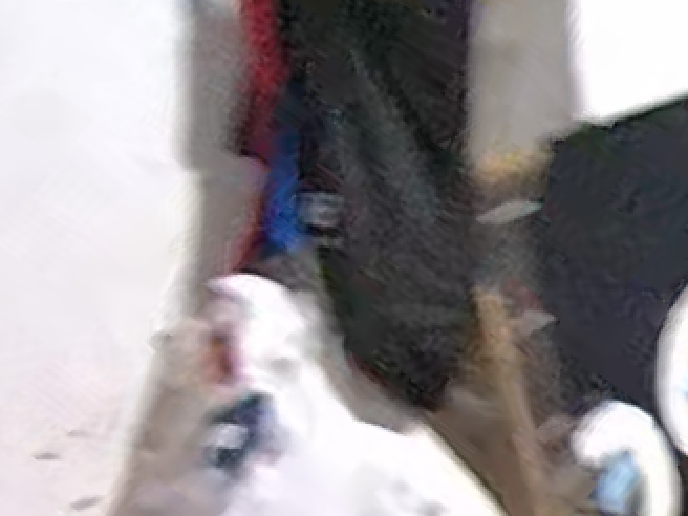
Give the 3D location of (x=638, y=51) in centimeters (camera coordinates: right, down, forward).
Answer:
(32.1, -22.5, 129.4)

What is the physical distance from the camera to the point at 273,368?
0.981 metres

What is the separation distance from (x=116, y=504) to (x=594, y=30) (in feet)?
2.176

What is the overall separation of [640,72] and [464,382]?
0.454 meters

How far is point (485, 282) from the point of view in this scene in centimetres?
100.1

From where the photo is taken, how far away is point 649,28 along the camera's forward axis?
134.0 centimetres

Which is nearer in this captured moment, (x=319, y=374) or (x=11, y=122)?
(x=319, y=374)

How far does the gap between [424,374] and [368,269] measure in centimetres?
11.2

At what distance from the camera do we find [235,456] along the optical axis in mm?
923

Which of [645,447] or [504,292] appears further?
[645,447]

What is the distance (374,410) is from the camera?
1004mm

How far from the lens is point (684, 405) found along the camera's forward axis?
4.032 feet

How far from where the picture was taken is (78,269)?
1.254 metres

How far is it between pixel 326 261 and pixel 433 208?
99 millimetres

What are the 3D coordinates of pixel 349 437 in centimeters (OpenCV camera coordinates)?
(0.4, 15.3, 100.2)

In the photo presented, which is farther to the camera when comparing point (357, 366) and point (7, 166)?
point (7, 166)

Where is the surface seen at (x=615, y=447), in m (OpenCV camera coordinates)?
(0.261, 0.182, 1.126)

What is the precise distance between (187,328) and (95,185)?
31.0 centimetres

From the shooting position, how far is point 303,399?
38.45 inches

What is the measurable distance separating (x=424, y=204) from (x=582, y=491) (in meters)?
0.340

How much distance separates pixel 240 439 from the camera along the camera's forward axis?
3.041 ft
